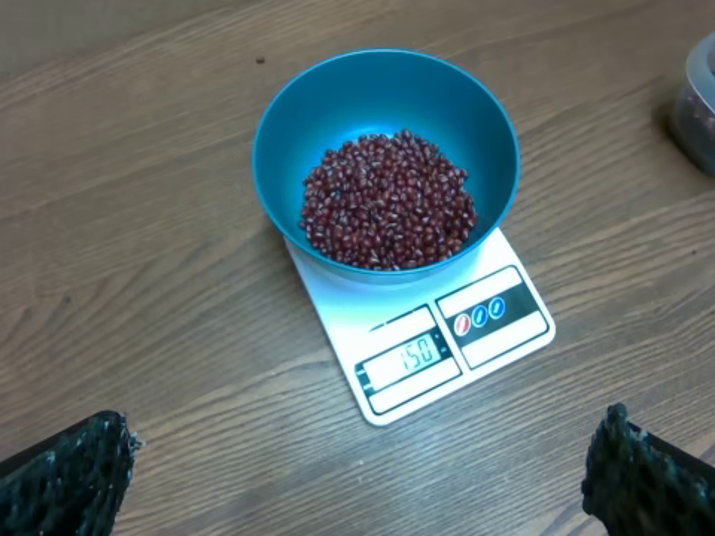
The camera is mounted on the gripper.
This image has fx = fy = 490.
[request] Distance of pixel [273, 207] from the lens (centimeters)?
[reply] About 30.3 centimeters
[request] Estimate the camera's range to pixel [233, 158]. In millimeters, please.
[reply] About 429 millimeters
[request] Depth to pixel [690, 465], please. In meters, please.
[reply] About 0.070 meters
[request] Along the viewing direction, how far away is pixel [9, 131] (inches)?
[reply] About 17.6 inches
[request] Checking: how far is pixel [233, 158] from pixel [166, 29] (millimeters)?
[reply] About 179 millimeters
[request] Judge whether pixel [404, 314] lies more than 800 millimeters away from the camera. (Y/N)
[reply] N
